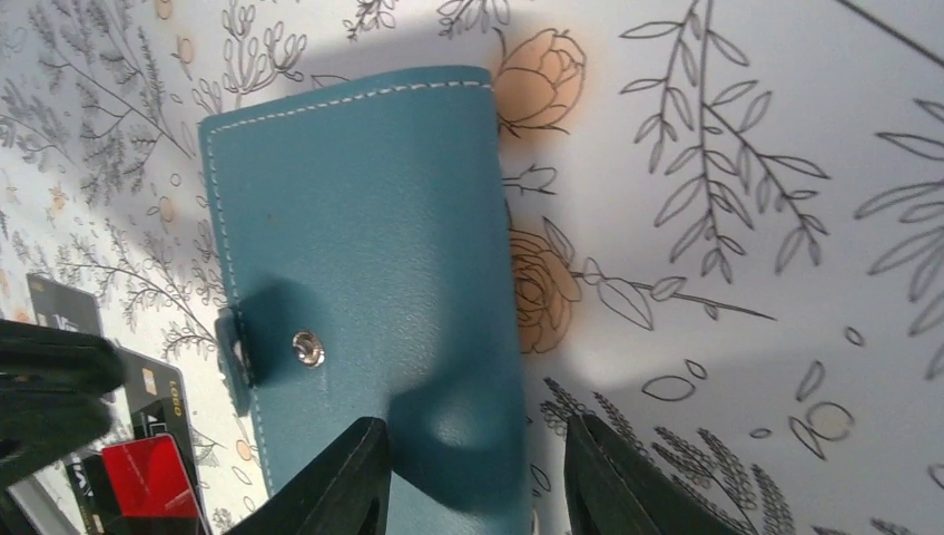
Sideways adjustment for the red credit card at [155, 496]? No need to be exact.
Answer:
left by 151 millimetres
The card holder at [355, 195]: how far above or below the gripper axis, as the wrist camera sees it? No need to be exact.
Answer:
up by 46 millimetres
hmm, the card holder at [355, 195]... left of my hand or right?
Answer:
left
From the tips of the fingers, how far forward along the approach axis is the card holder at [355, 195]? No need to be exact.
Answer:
14 millimetres
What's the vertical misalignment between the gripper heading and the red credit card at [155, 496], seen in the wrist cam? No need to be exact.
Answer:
down by 115 millimetres
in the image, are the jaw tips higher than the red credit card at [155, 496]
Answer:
yes
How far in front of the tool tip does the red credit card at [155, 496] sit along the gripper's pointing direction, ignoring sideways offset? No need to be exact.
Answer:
77 millimetres
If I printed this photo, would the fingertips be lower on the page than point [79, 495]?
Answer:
no
